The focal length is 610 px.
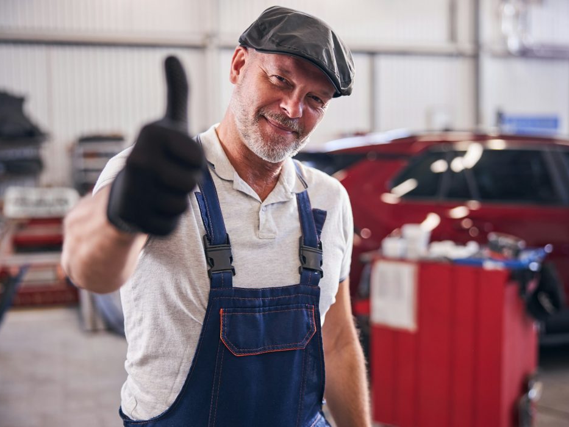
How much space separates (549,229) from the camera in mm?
4098

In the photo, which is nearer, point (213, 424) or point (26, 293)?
point (213, 424)

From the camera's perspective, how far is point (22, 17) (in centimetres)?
866

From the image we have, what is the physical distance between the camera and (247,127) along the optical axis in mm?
1336

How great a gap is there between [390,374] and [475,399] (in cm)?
50

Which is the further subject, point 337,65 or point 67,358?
point 67,358

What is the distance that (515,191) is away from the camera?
4205 millimetres

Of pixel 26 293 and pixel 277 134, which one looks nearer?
pixel 277 134

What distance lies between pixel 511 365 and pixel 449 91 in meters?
8.59

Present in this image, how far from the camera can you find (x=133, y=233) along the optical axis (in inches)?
34.0

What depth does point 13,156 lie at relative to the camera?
816 centimetres

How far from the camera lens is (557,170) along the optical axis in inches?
170

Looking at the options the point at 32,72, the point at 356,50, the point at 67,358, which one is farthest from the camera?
the point at 356,50

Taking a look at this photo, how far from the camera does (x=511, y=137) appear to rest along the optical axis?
440 centimetres

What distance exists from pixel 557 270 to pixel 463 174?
2.93 ft

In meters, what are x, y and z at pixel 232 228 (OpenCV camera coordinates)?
(-0.11, 0.03, 1.31)

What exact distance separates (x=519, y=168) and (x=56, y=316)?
16.1 ft

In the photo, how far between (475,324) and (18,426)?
264cm

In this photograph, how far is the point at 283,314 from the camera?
1.33 m

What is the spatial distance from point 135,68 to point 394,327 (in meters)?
7.06

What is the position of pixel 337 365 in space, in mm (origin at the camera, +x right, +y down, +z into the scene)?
(142, 407, 1643)

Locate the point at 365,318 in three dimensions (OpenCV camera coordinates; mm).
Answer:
(489, 631, 3693)

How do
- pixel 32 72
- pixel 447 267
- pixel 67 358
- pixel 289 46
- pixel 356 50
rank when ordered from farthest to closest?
pixel 356 50, pixel 32 72, pixel 67 358, pixel 447 267, pixel 289 46
